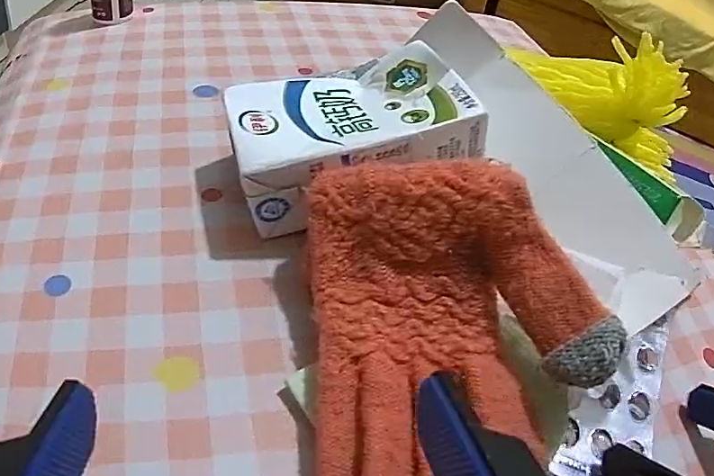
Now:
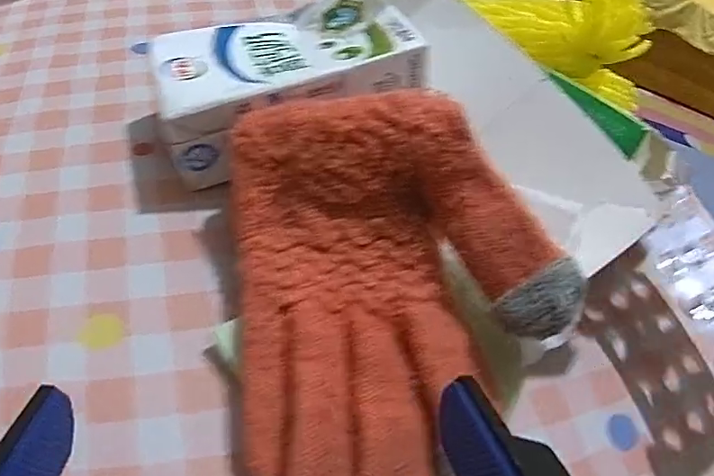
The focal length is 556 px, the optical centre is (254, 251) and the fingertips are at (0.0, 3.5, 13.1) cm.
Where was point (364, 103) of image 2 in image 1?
[433, 169]
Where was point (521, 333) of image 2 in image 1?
[571, 383]
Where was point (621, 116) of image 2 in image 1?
[658, 183]
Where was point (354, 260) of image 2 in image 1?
[420, 314]
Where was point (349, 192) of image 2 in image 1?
[418, 251]
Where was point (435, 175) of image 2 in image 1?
[497, 239]
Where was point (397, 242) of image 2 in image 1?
[458, 299]
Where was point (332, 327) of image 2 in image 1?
[399, 377]
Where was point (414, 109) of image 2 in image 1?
[480, 178]
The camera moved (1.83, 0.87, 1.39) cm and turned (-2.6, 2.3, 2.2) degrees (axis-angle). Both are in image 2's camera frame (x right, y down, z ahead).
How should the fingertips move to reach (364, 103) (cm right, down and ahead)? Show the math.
In image 1: (433, 169)
Lens distortion: too large to triangulate
Depth by eye ≈ 17.0 cm
Right of the camera ≈ 3.5 cm
Down from the camera ≈ -4.7 cm
From the fingertips = (right, down, depth) − fingertips = (3.5, -4.7, 17.0) − (0.0, 3.5, 13.1) = (3.5, -8.2, 3.9) cm
If I closed now, would that point be between the fingertips? no
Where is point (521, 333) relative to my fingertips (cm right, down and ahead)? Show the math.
In image 1: (571, 383)
Lens distortion: too large to triangulate
Depth by eye ≈ 14.2 cm
Right of the camera ≈ 7.5 cm
Down from the camera ≈ 2.3 cm
From the fingertips = (right, down, depth) − fingertips = (7.5, 2.3, 14.2) − (0.0, 3.5, 13.1) = (7.5, -1.2, 1.1) cm
If I closed now, would that point be between the fingertips? no
